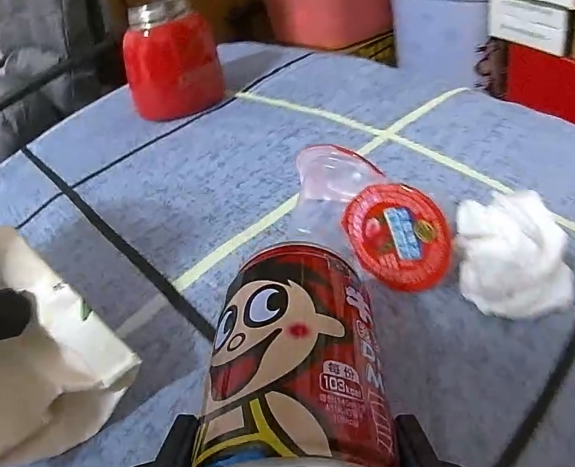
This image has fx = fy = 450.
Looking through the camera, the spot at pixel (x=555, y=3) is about 46.3 centimeters away.
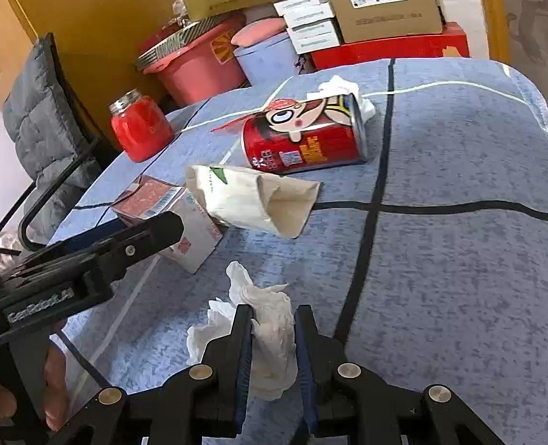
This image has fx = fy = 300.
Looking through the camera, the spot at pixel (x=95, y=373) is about 16.0 centimeters away.
